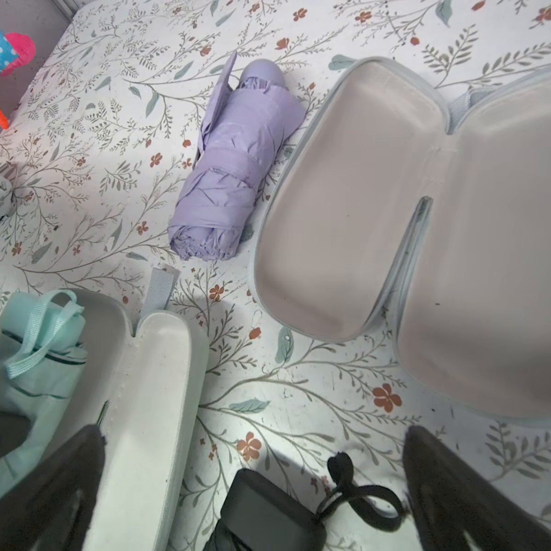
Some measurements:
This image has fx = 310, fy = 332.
Is the robot's tool lined up with the lilac umbrella at (x=231, y=167), allowing 2 cm of error? Return JSON. -> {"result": false}
Should the hand be moved left or right to match up with the open lilac sleeve at (x=484, y=238)? Return JSON. -> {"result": "right"}
Are my finger tips less than 20 cm off from the black umbrella at (x=265, y=515)? Return JSON. -> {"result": true}
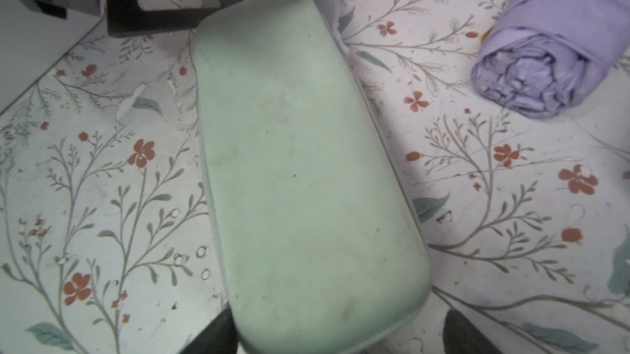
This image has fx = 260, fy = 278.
Is the robot's tool lined up with the mint green sleeve at (x=307, y=179), allowing 2 cm of error? Return JSON. -> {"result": false}
Should the hand be moved left or right to match up with the lilac umbrella at (x=564, y=36)? Return JSON. -> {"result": "right"}
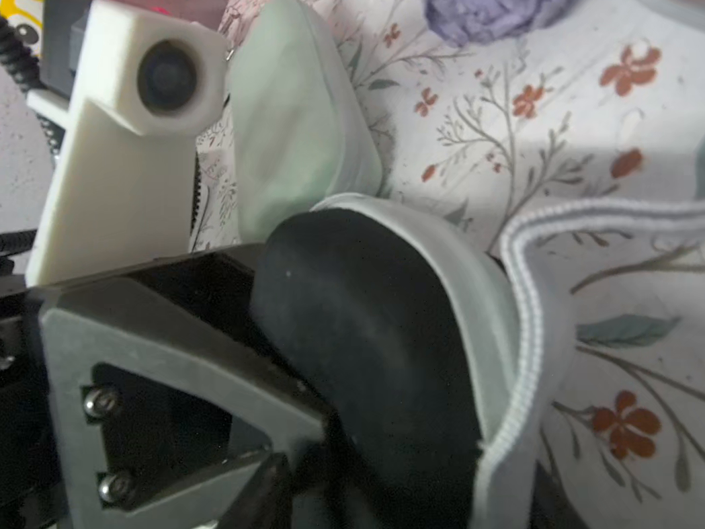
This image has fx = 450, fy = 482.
Is the robot's tool lined up with the sleeve at (x=375, y=361), allowing 1 cm of error? Return JSON. -> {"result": false}
